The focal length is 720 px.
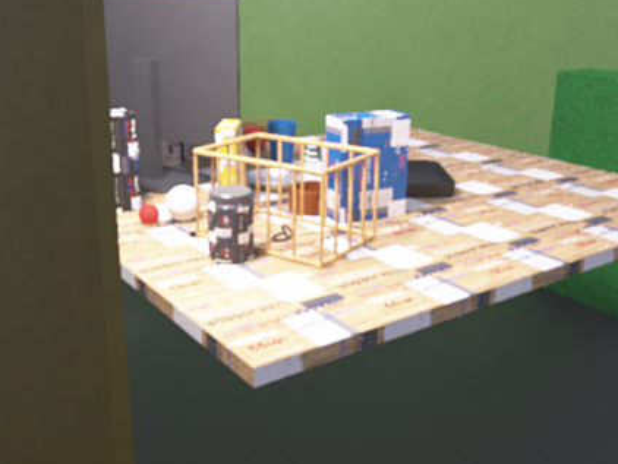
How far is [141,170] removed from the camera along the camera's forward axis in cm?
164.4

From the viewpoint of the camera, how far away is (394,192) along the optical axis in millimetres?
1405

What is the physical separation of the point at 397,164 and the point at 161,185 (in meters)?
0.538

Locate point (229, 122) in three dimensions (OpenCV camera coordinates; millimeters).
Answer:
(-160, -220, 1421)

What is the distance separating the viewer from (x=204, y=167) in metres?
1.785

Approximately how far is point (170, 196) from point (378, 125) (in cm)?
41.5

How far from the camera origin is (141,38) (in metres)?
1.571

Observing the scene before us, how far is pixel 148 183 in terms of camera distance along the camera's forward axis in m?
1.596

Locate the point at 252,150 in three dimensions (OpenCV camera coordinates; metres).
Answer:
(-0.149, -0.218, 1.887)

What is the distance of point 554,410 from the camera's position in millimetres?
2362

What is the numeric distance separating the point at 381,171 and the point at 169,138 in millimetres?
516

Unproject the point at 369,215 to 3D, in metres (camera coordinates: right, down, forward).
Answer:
(0.118, -0.032, 1.394)

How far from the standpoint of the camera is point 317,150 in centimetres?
185.4

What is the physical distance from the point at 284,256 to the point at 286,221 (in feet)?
0.685

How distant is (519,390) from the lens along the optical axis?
97.49 inches

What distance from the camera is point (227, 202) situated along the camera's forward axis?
1.128 metres
